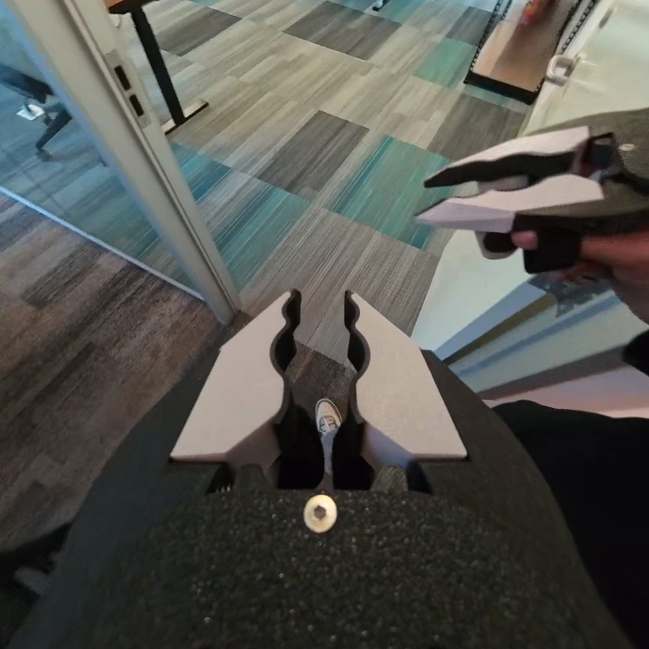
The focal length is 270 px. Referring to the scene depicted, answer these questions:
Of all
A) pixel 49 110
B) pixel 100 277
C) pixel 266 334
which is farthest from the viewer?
pixel 49 110

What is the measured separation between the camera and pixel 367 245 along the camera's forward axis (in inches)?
65.37

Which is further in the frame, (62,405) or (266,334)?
(62,405)

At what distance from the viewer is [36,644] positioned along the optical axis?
0.04 m

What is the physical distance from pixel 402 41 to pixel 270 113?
178.5 cm

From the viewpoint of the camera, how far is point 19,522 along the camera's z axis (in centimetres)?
102.4

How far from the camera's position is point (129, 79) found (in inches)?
21.53

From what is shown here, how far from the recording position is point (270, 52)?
2.54 meters

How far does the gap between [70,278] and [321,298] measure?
135.3cm

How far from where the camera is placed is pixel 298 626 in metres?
0.04

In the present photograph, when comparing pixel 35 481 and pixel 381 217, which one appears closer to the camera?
pixel 35 481

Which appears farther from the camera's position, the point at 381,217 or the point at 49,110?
the point at 49,110

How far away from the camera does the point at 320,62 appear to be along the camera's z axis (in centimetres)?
251.2

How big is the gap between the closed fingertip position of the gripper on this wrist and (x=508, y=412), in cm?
38.6

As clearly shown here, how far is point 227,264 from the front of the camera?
1554 mm

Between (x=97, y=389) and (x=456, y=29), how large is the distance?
4.56m

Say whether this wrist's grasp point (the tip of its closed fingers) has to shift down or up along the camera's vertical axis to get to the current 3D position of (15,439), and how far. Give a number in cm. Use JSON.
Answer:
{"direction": "down", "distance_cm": 49.6}

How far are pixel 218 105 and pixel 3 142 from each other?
1.48 meters

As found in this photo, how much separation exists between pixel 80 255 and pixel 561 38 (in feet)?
14.84

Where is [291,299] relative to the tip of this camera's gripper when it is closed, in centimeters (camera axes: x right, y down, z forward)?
(-1.5, 0.3, -2.8)

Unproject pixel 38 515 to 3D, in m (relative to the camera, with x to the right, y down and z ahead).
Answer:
(-1.088, 0.728, 1.036)

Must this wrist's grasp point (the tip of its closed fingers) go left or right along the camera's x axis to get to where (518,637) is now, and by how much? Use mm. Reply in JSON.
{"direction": "right", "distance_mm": 27}

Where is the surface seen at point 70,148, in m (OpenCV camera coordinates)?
(-1.749, -1.208, 1.873)

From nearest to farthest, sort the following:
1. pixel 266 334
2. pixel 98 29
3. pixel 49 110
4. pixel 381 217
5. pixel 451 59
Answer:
1. pixel 266 334
2. pixel 98 29
3. pixel 381 217
4. pixel 49 110
5. pixel 451 59

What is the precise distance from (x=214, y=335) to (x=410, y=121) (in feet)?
7.44

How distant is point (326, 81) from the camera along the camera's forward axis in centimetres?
238.2

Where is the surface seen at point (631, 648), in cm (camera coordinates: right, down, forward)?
(4.4, 4.6, 3.9)
